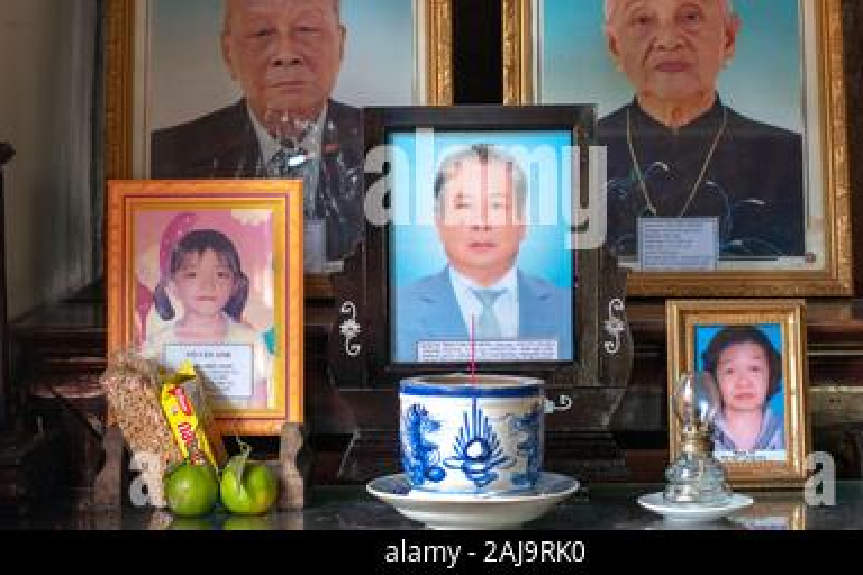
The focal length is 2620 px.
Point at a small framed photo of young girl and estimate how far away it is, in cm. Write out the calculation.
Pixel: (214, 290)
Edge pixels: (160, 180), (279, 430)
Apparent span = sqrt((279 - 160)^2 + (430 - 180)^2) = 277 px
Real span ≈ 28.0 cm
Depth = focal length * real span / apparent span = 2620 * 28.0 / 277 = 264.8 cm
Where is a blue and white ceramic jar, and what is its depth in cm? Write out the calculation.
Pixel: (473, 432)
Edge pixels: (401, 432), (542, 434)
Apparent span = sqrt((542 - 401)^2 + (434 - 432)^2) = 141 px
Real span ≈ 13.5 cm
Depth = focal length * real span / apparent span = 2620 * 13.5 / 141 = 250.9 cm
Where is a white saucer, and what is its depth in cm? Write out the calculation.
Pixel: (473, 504)
Edge pixels: (371, 495), (576, 490)
Apparent span = sqrt((576 - 371)^2 + (495 - 490)^2) = 205 px
Real span ≈ 19.4 cm
Depth = focal length * real span / apparent span = 2620 * 19.4 / 205 = 247.9 cm
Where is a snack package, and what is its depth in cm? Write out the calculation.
Pixel: (140, 418)
Edge pixels: (122, 351), (165, 504)
Apparent span = sqrt((165 - 122)^2 + (504 - 351)^2) = 159 px
Real span ≈ 15.7 cm
Depth = focal length * real span / apparent span = 2620 * 15.7 / 159 = 258.7 cm
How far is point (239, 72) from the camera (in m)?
2.895
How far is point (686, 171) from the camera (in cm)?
290.5
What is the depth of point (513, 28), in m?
2.905
